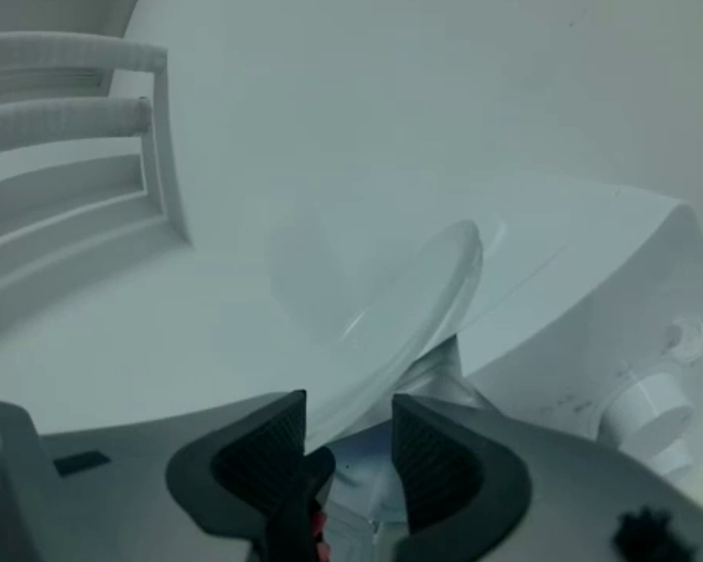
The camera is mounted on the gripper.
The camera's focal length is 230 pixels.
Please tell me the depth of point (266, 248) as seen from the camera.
56.3 cm or so.

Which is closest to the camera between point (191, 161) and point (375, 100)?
Point (375, 100) is closest.

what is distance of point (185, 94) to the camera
About 48.0 cm.

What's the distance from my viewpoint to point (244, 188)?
It's roughly 52.0 cm from the lens.

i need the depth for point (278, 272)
Looks like 57.5 cm.

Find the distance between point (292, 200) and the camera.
Depth: 47.9 cm.

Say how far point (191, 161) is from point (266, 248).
Roughly 37.0 cm in a straight line.

